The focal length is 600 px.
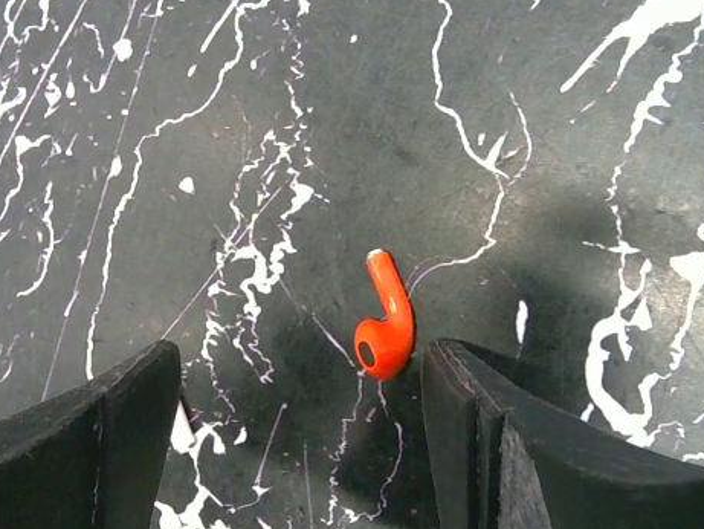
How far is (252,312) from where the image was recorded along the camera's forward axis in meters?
0.171

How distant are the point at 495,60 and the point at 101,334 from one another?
5.55 inches

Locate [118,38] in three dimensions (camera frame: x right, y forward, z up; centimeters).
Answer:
(-7.3, 18.5, 7.0)

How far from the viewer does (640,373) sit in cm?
14.1

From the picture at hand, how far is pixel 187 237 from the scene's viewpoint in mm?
178

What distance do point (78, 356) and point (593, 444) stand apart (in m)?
0.163

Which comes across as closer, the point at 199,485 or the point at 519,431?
the point at 519,431

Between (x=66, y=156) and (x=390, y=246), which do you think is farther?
(x=66, y=156)

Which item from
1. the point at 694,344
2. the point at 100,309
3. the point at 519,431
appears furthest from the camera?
the point at 100,309

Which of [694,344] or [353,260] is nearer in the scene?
[694,344]

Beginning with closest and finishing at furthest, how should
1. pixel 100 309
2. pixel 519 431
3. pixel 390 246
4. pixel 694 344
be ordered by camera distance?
pixel 519 431
pixel 694 344
pixel 390 246
pixel 100 309

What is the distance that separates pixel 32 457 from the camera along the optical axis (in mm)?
73

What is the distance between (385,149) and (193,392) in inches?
3.56

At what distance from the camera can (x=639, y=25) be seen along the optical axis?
14.1 centimetres

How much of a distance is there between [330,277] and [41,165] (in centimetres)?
10.7

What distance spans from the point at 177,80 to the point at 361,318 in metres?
0.090

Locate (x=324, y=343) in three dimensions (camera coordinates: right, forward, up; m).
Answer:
(-0.008, 0.165, -0.022)

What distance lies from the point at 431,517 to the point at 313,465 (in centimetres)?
3.5

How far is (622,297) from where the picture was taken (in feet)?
0.465

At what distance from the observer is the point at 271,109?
16.9cm

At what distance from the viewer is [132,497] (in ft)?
0.352

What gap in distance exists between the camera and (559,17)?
146 millimetres

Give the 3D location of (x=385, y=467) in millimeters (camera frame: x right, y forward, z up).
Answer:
(9, 159, -54)
